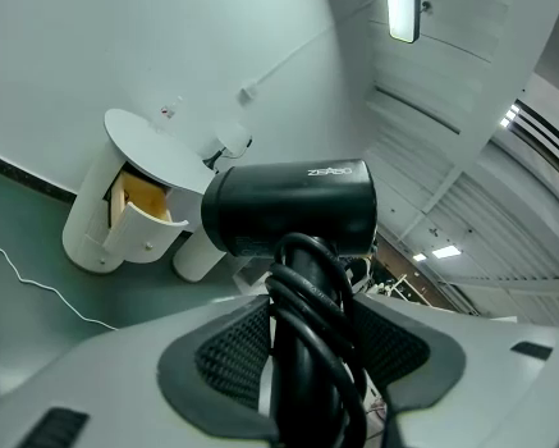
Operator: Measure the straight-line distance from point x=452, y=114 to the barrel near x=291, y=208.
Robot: 2.079 metres
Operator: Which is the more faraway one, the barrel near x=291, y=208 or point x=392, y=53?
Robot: Point x=392, y=53
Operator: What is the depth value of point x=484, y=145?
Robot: 0.923 metres
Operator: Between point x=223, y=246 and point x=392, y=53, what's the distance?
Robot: 2.135 metres
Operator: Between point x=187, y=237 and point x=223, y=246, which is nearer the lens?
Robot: Point x=223, y=246
